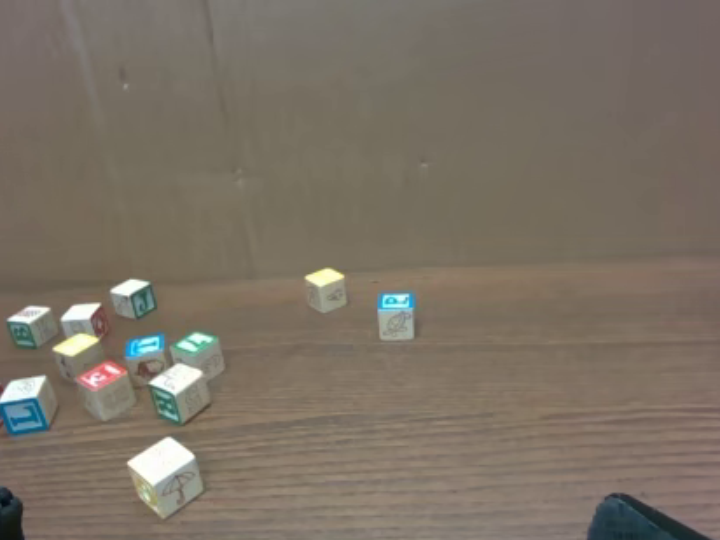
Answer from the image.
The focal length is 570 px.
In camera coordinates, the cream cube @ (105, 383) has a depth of 0.425 m.
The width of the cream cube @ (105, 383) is 0.035 m.
